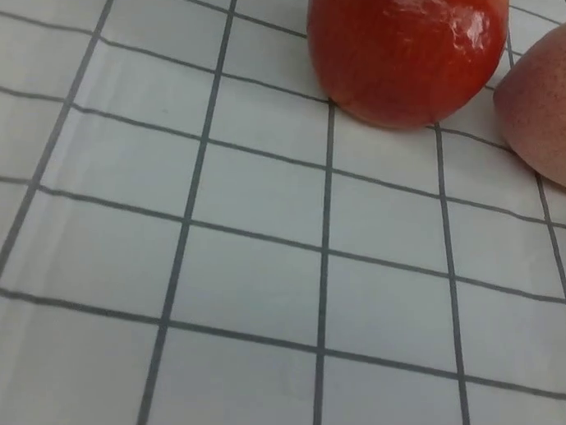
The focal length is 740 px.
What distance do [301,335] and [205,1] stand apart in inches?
6.30

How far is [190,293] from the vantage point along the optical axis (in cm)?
21.9

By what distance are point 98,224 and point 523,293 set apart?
145 mm

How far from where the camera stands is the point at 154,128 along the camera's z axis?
25.9 cm

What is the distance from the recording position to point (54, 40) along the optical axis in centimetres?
27.3

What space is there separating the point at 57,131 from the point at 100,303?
65 millimetres

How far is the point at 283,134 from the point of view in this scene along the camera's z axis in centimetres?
27.5

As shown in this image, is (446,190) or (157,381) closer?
(157,381)

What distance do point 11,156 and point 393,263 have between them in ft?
0.408

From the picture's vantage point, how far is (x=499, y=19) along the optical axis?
25.6 centimetres

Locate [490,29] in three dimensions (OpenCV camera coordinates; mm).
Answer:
(73, -64, 254)

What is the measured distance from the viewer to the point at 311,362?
21.5 cm

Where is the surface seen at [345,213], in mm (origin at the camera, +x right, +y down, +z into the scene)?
(22, 0, 257)

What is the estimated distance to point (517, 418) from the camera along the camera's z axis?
221 millimetres

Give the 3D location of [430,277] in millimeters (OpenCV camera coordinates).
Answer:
(50, 22, 248)

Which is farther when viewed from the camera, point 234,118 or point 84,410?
point 234,118

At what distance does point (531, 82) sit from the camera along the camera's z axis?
27.8 cm

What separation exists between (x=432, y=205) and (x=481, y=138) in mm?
52

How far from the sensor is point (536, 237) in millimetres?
278

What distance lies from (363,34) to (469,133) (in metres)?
0.078

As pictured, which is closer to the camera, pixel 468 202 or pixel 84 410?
pixel 84 410
